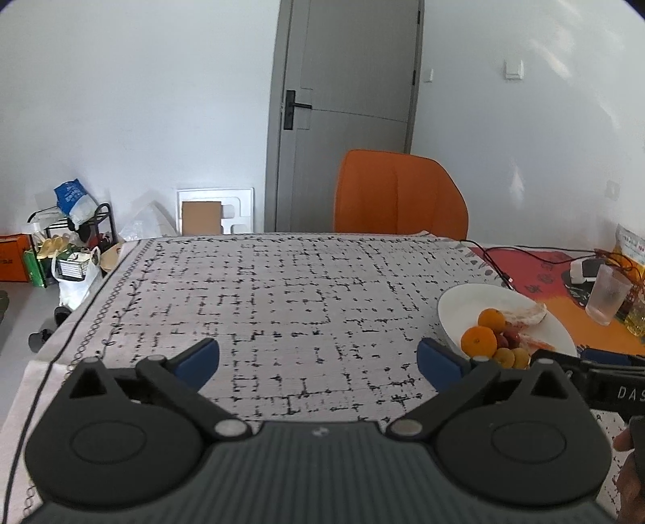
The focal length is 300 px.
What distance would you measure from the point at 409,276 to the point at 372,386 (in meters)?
0.240

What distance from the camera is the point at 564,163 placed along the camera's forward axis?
0.687 meters

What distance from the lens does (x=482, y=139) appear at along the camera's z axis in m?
1.083

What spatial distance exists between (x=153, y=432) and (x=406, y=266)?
483mm

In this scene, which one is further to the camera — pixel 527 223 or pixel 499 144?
pixel 499 144

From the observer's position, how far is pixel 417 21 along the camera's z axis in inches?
51.80

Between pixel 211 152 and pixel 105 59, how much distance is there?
3.151 feet

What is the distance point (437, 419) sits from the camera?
6.1 cm

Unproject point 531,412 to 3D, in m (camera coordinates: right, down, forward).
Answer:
(0.053, 0.036, 0.055)

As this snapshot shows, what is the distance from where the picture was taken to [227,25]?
3.866 feet

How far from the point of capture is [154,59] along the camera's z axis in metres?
1.176

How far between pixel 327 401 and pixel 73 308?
1.705 m

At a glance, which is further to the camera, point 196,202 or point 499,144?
point 196,202

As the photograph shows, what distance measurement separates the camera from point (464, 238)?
0.881m

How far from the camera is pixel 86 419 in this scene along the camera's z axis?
4.9 cm

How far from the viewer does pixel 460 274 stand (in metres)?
0.492

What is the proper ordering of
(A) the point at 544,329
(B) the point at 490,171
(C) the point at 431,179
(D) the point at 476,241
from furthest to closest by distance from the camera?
(D) the point at 476,241, (B) the point at 490,171, (C) the point at 431,179, (A) the point at 544,329

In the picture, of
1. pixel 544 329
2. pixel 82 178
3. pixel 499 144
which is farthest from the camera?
pixel 82 178

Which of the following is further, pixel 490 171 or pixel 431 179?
pixel 490 171

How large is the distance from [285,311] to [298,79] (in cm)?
152.7

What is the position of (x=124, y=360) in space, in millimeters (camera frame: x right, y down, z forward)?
(-203, 95, 252)

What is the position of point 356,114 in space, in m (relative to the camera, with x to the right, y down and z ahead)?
(0.215, -0.902, 1.573)

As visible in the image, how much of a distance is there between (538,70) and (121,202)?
7.242 ft
